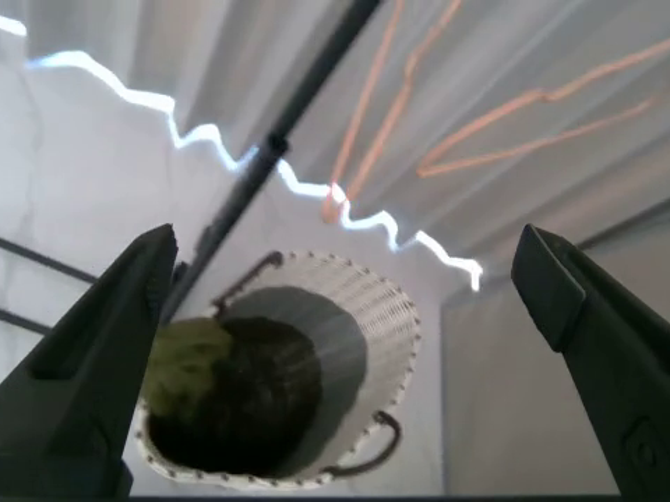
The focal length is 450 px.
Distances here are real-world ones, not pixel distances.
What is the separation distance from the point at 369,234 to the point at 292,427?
72.6cm

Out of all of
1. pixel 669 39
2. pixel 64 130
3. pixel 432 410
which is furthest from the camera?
pixel 432 410

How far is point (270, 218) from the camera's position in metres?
1.357

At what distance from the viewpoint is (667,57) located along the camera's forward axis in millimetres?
929

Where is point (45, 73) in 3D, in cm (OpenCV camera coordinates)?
(-78.3, -48.2, 116.9)

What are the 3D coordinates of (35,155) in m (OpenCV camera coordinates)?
(-0.739, -0.236, 1.069)

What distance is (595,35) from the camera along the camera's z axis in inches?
36.57

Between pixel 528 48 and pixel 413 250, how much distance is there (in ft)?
2.573

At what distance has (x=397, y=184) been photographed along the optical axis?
138.7 centimetres

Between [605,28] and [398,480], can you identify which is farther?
[398,480]

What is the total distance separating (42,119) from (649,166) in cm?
154.7

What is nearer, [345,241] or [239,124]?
[239,124]

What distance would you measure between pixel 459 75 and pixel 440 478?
1.071 metres

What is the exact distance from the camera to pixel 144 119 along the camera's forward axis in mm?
1270

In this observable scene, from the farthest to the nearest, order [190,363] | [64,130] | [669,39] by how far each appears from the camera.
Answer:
[64,130], [669,39], [190,363]

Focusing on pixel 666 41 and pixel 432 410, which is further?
pixel 432 410

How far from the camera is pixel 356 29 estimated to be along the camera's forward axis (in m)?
0.369

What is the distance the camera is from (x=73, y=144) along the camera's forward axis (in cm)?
113.0

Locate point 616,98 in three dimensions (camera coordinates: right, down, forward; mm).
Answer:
(626, -341, 1028)

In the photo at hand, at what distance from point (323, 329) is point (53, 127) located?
33.96 inches

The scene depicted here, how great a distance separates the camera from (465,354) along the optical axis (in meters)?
1.411

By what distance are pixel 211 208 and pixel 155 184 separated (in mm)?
162

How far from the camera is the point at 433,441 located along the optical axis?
132.1cm
